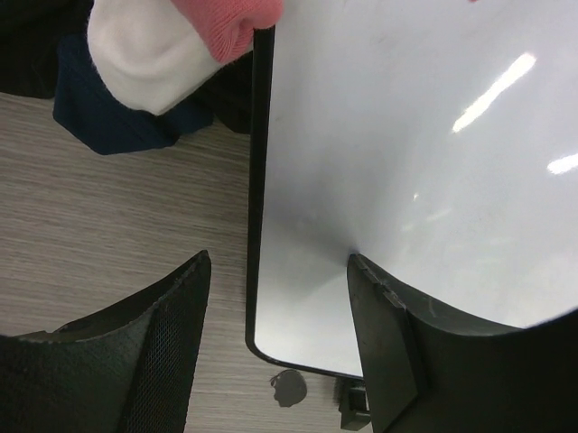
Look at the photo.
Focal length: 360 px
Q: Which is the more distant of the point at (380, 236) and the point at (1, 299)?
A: point at (1, 299)
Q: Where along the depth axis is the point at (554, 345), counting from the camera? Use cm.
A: 4.2
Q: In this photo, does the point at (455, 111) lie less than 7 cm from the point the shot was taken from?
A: No.
